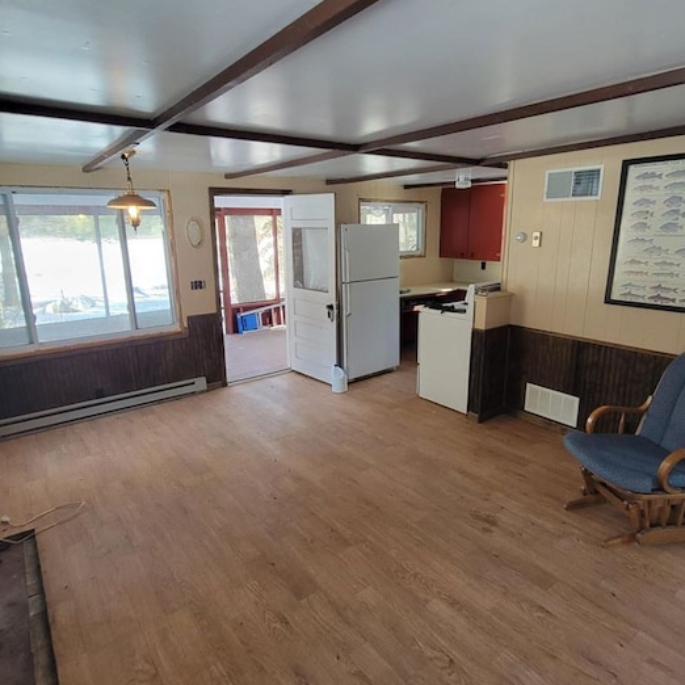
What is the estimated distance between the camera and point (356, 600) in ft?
7.17

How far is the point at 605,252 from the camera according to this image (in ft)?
10.9

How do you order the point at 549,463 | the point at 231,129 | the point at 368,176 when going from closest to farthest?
the point at 231,129 → the point at 549,463 → the point at 368,176

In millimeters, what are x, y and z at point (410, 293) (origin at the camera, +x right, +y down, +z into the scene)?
(935, -683, 6081)

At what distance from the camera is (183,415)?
14.4 feet

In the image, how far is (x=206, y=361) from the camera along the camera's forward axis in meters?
4.97

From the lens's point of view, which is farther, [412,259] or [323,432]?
[412,259]

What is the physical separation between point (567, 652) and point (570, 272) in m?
2.69

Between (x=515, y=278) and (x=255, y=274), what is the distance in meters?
5.14

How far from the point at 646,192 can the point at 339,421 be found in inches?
119

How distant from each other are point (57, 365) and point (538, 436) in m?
4.29

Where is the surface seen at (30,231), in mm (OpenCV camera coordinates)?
(-2708, -973, 3995)

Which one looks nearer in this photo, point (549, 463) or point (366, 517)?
point (366, 517)

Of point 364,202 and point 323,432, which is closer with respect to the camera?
point 323,432

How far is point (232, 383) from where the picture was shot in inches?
205

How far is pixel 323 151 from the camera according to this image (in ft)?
11.4

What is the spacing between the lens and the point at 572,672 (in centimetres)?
179

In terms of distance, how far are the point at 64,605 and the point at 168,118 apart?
7.96 ft

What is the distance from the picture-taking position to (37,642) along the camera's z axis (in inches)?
81.6

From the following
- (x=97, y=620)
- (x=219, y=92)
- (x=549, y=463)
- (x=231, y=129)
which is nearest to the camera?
(x=219, y=92)

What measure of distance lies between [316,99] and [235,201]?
18.3 feet

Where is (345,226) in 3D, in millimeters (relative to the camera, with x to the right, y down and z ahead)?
(40, -1218, 4633)

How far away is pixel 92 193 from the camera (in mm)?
4174
